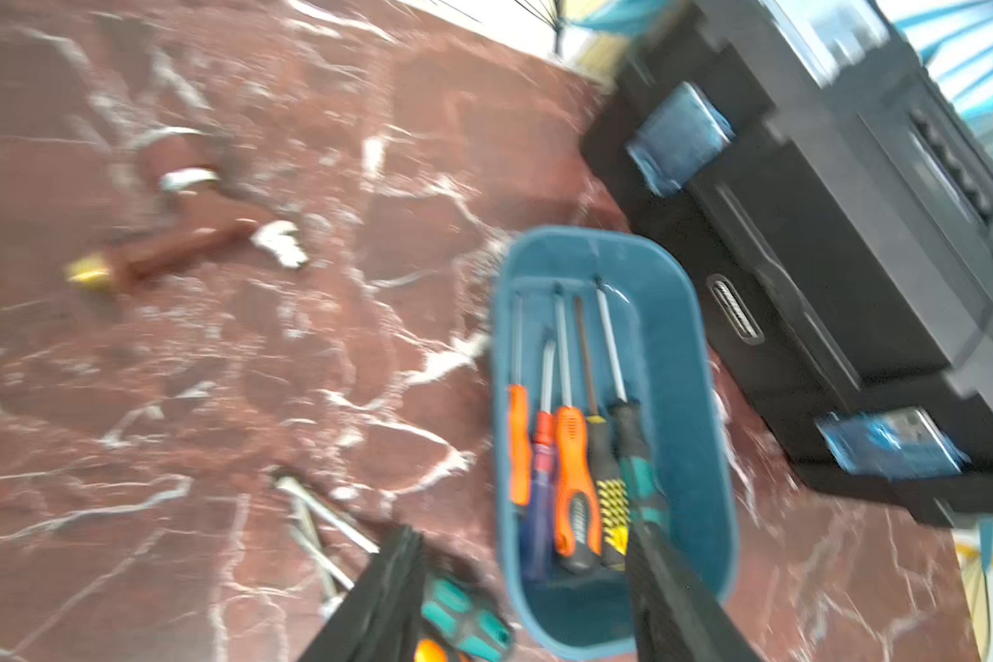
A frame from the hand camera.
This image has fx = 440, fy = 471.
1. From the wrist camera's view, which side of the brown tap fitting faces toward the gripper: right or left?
Right.
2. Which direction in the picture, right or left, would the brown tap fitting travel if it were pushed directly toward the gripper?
Right.
